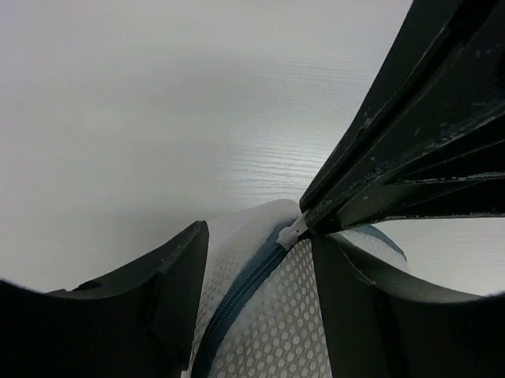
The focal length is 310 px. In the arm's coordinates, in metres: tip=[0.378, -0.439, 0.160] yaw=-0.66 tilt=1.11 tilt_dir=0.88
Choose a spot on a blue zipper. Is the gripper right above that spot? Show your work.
Blue zipper: pixel (237, 308)
Spot straight below the gripper: (250, 246)
Error right in the picture ~ -0.010 m
Error up in the picture ~ -0.037 m
Picture right, in the arm's axes = (cos(yaw), sin(yaw)) = (cos(-0.66), sin(-0.66)) = (0.790, -0.613)
Picture up, in the arm's axes = (-sin(yaw), cos(yaw)) = (0.613, 0.790)
Move = error right * picture right + error up * picture up = -0.010 * (0.790, -0.613) + (-0.037) * (0.613, 0.790) = (-0.031, -0.023) m
Target = tip + move = (0.378, -0.439) + (-0.031, -0.023) = (0.347, -0.462) m
Distance to move = sqrt((-0.031)**2 + (-0.023)**2) = 0.039 m
Lined up (within 0.02 m)? 0.039 >= 0.02, so no
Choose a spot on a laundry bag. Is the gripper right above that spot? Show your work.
Laundry bag: pixel (284, 331)
Spot straight below the gripper: (250, 246)
Error right in the picture ~ 0.013 m
Error up in the picture ~ -0.049 m
Picture right, in the arm's axes = (cos(yaw), sin(yaw)) = (cos(-0.66), sin(-0.66)) = (0.790, -0.613)
Picture up, in the arm's axes = (-sin(yaw), cos(yaw)) = (0.613, 0.790)
Move = error right * picture right + error up * picture up = 0.013 * (0.790, -0.613) + (-0.049) * (0.613, 0.790) = (-0.020, -0.047) m
Target = tip + move = (0.378, -0.439) + (-0.020, -0.047) = (0.358, -0.486) m
Distance to move = sqrt((-0.020)**2 + (-0.047)**2) = 0.051 m
Lined up (within 0.02 m)? 0.051 >= 0.02, so no
